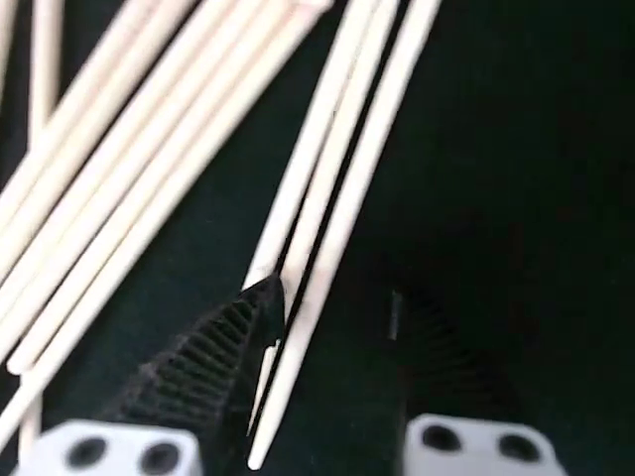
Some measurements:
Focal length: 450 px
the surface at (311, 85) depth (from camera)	12 centimeters
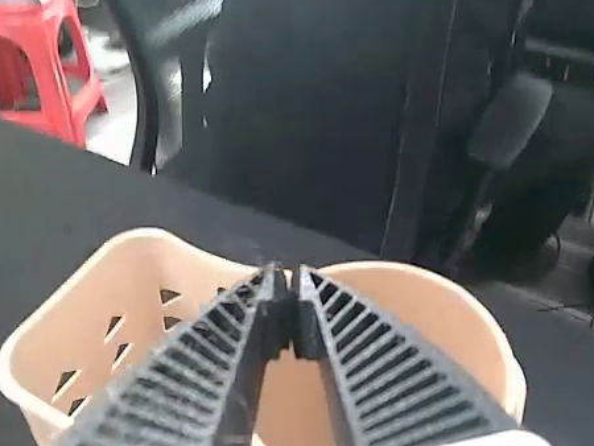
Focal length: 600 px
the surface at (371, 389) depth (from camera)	10 centimeters
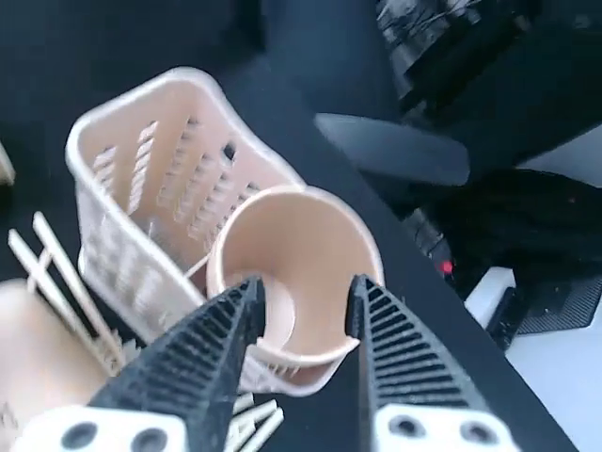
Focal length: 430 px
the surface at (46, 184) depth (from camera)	31 centimeters
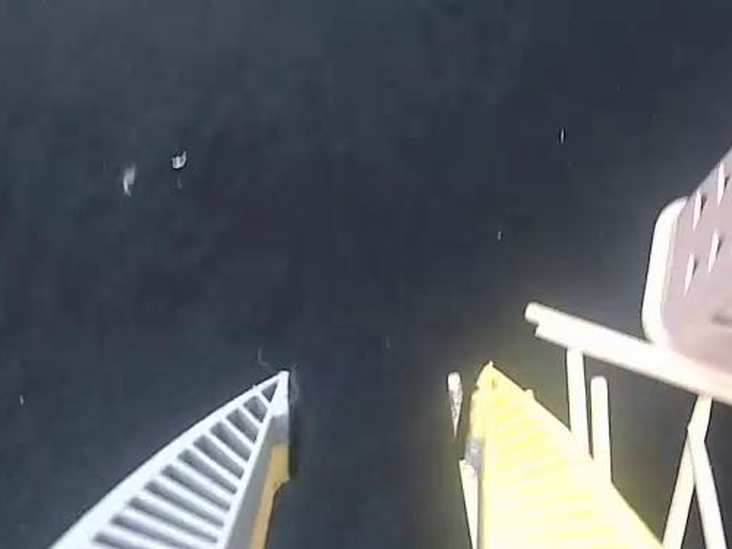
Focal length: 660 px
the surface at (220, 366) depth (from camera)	24 centimeters
